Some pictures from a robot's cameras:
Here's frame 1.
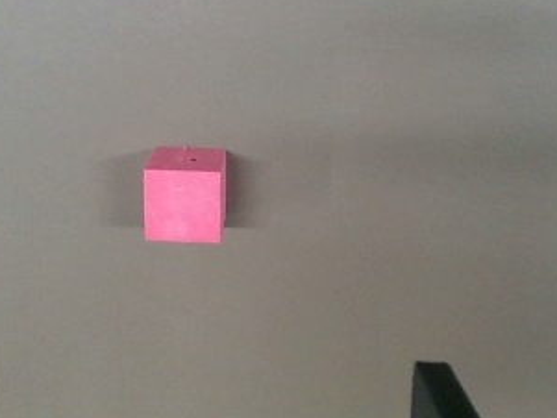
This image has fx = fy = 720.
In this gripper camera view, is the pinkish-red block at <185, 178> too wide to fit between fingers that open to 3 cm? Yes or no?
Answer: Yes.
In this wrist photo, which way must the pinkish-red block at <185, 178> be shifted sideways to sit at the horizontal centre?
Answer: Right.
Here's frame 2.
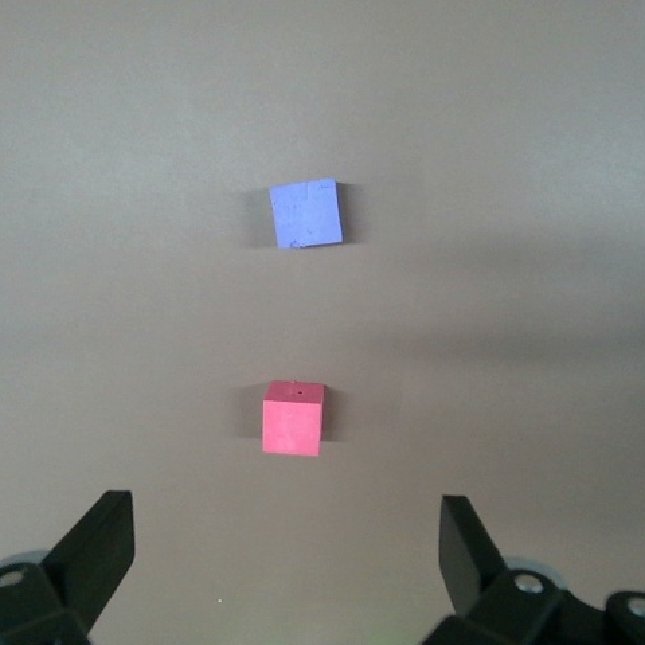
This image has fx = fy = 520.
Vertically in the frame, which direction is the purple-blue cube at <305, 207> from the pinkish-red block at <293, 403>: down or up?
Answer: Up.
